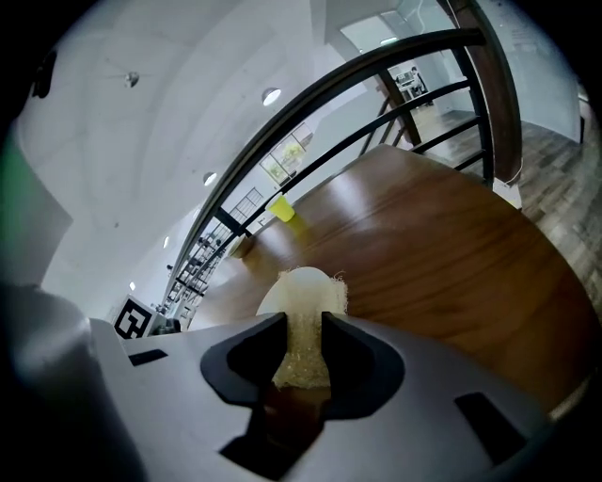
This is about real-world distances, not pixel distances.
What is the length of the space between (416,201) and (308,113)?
1.614 ft

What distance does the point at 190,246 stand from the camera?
915mm

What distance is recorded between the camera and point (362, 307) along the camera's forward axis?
13.5 cm

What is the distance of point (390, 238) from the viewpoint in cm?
16.3

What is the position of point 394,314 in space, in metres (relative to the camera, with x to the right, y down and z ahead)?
(0.082, 0.065, 0.108)

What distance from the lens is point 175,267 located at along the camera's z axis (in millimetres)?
1166

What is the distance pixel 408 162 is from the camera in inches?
8.98

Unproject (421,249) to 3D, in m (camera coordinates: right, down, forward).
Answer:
(0.125, 0.006, 0.126)

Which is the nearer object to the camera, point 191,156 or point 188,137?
point 188,137

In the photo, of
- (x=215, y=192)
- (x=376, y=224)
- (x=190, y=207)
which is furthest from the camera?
(x=190, y=207)

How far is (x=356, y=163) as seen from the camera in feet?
1.30

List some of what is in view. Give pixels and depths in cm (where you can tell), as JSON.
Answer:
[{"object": "plate", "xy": [268, 297]}, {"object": "sponge", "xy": [307, 320], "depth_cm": 10.2}]

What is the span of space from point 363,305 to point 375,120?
2.024 feet

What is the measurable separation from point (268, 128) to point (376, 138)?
1841 mm

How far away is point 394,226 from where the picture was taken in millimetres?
170

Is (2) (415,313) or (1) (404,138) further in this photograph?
(1) (404,138)

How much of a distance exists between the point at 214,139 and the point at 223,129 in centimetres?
42.4

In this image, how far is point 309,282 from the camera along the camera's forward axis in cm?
11.3
